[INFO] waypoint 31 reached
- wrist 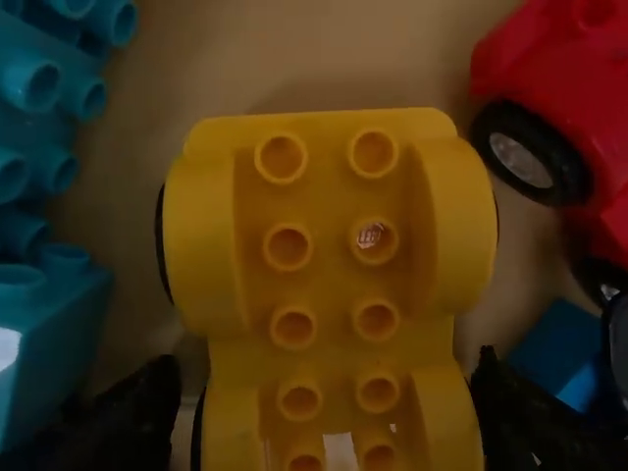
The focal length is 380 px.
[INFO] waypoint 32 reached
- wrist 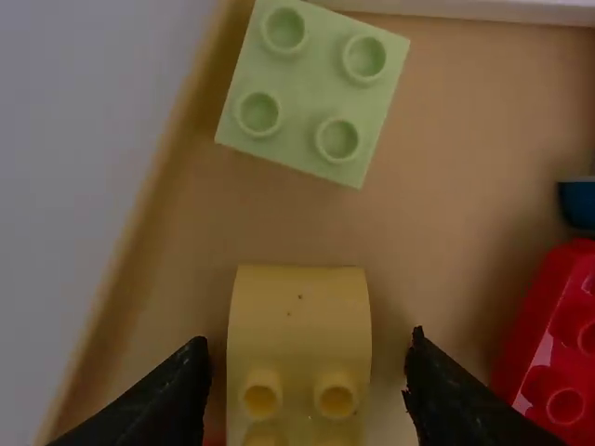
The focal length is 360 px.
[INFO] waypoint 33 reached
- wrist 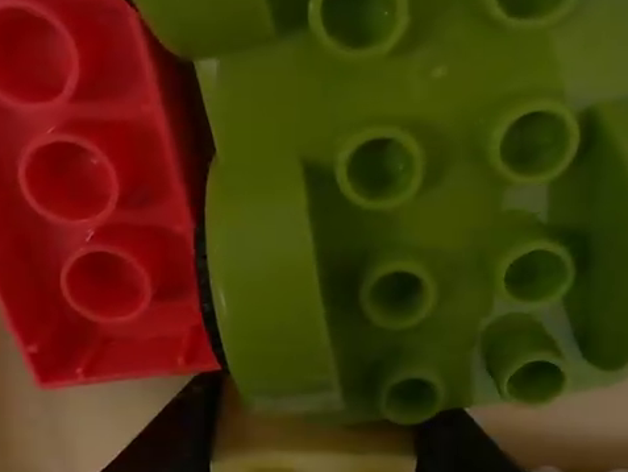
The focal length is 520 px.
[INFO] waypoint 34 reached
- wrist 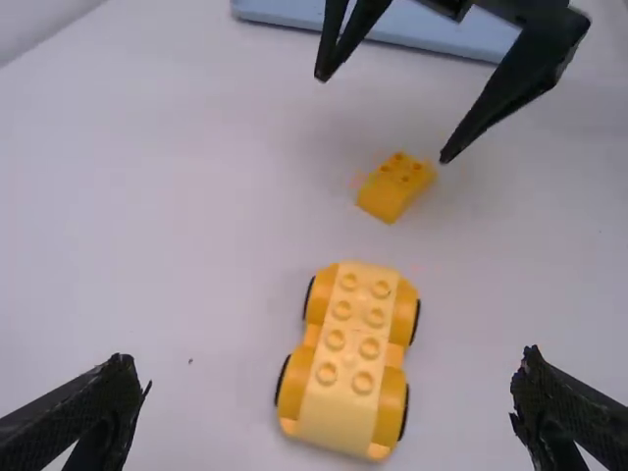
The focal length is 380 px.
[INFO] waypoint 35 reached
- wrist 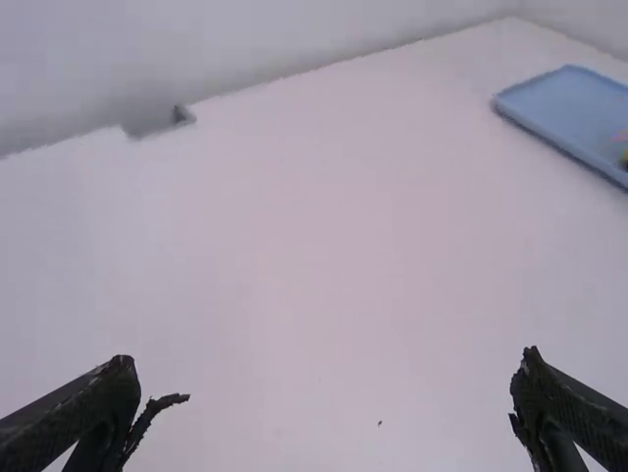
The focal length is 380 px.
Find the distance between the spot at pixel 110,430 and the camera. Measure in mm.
Approx. 84 millimeters

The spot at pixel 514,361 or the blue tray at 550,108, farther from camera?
The blue tray at 550,108

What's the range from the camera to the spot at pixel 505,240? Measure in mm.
Approx. 330 millimeters

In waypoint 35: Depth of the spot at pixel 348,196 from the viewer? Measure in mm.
Approx. 334 millimeters

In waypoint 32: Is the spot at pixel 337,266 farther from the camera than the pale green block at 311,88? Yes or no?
Yes

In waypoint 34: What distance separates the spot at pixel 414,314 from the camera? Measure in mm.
Approx. 197 millimeters

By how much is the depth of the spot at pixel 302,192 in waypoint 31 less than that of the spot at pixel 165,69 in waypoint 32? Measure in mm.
22 millimeters

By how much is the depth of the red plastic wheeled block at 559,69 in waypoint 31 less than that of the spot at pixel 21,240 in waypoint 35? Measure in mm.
183 millimeters

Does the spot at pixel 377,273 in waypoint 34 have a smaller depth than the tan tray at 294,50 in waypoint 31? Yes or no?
No

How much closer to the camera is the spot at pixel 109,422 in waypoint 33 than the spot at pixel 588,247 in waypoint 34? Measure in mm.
161 millimeters

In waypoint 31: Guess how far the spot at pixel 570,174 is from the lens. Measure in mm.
Approx. 74 millimeters

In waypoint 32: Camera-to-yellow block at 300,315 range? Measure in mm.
Approx. 79 millimeters

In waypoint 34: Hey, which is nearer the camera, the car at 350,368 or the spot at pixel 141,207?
The car at 350,368

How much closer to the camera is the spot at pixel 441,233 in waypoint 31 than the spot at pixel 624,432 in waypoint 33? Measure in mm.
42 millimeters

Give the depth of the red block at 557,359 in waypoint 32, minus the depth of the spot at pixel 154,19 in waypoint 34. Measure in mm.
-386 millimeters

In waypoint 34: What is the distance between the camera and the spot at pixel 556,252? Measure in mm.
Approx. 258 millimeters

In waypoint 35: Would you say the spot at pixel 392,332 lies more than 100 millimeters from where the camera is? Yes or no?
Yes

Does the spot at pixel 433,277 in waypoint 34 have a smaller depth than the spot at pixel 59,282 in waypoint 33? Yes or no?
No

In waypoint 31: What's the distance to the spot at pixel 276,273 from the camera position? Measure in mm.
Approx. 70 millimeters

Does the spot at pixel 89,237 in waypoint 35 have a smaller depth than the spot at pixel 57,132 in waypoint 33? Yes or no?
No

